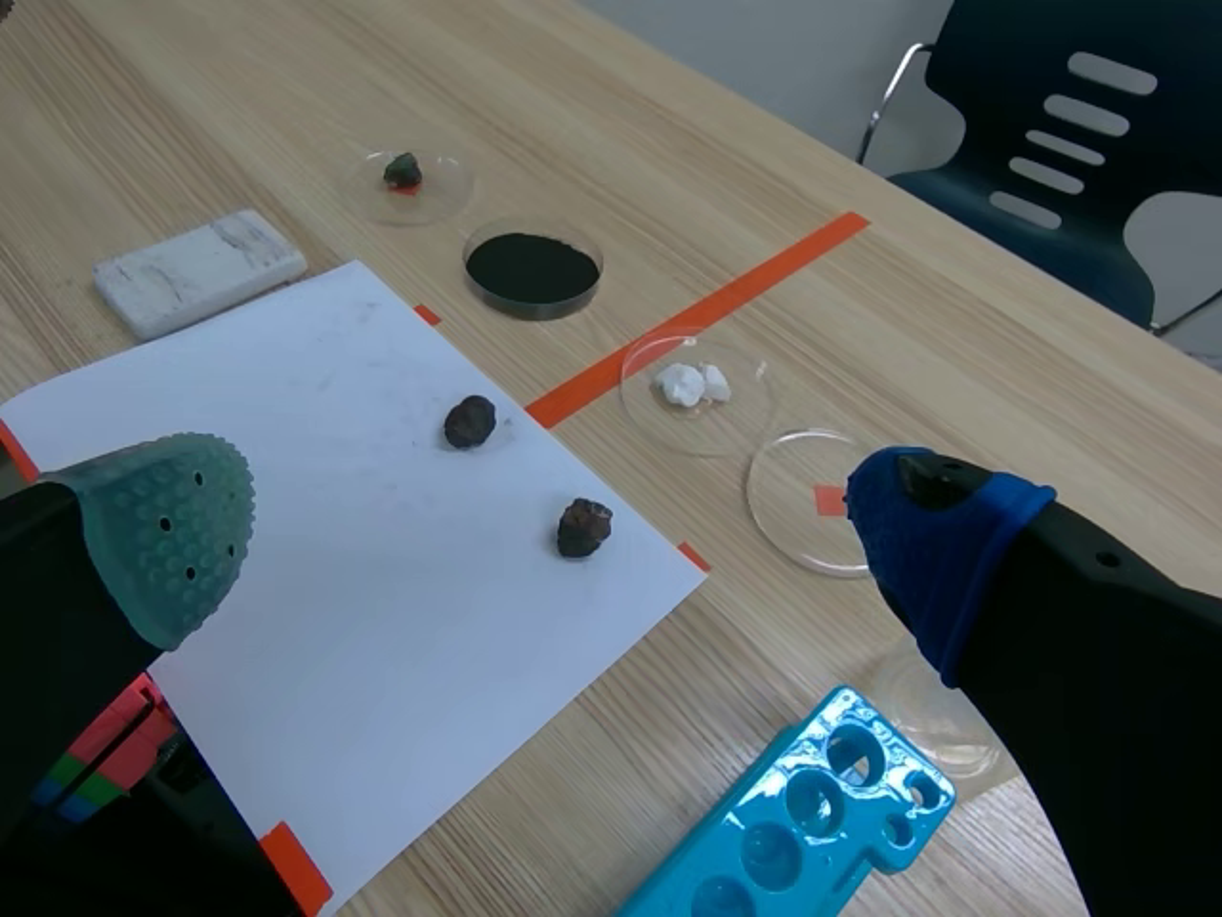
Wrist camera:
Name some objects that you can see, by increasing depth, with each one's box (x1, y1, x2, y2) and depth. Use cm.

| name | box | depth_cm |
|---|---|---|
| blue test tube rack | [619, 686, 955, 917] | 23.6 |
| clear petri dish | [869, 634, 1018, 802] | 33.2 |
| white paper sheet | [0, 264, 703, 913] | 34.2 |
| dark brown rock | [558, 499, 613, 558] | 34.8 |
| dark brown rock | [443, 395, 496, 449] | 38.2 |
| clear petri dish | [745, 430, 869, 579] | 40.3 |
| clear petri dish | [621, 329, 775, 457] | 42.1 |
| clear petri dish | [462, 216, 603, 321] | 47.7 |
| dark brown rock | [384, 153, 424, 189] | 50.9 |
| clear petri dish | [344, 147, 475, 225] | 52.5 |
| black plastic chair | [857, 0, 1222, 327] | 101.0 |

